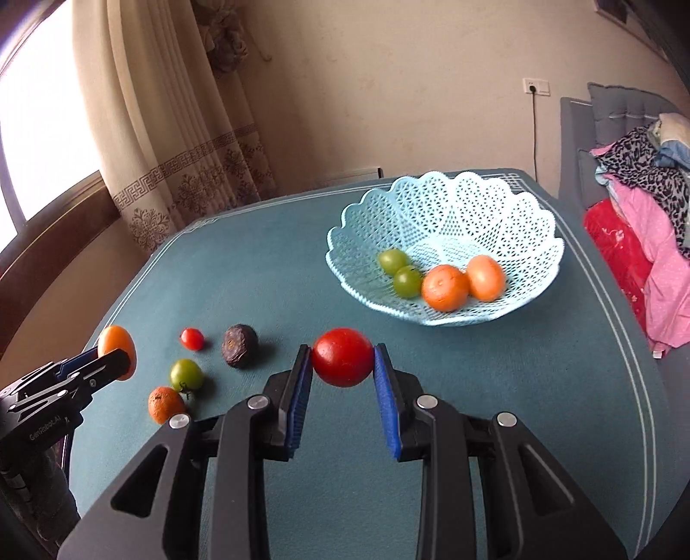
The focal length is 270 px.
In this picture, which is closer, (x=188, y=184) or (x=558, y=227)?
(x=558, y=227)

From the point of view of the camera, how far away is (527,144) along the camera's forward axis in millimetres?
1059

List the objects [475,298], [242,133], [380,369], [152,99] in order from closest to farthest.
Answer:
1. [380,369]
2. [475,298]
3. [152,99]
4. [242,133]

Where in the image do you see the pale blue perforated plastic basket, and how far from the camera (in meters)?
(444,215), 0.295 meters

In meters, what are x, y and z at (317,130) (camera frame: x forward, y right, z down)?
(1.237, -0.130, -0.820)

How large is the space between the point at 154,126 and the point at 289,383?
885 mm

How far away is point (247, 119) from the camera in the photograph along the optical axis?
1.133 meters

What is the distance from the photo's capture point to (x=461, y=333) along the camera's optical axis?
202 millimetres

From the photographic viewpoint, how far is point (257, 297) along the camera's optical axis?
0.303 metres

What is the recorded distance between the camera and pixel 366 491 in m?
0.132

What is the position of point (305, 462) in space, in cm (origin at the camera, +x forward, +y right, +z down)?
(15.6, -2.6, 12.6)

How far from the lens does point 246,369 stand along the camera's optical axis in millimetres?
229

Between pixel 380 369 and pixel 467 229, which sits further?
pixel 467 229

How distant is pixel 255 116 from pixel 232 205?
630mm

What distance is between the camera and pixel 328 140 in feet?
4.167

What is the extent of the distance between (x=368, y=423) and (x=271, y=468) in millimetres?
81

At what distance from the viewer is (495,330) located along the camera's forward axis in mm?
192

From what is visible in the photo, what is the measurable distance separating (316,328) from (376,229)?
131 mm

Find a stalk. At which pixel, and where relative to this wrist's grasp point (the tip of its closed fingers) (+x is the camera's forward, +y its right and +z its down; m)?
[185, 388], offset (0.072, -0.146, 0.060)

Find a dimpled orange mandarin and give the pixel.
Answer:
(445,287)

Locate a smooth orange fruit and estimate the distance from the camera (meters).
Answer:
(486,278), 0.193 meters

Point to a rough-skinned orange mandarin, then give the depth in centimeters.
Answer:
(165,405), 17.9 centimeters

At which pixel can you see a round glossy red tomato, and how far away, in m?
[342,356], 0.114 m
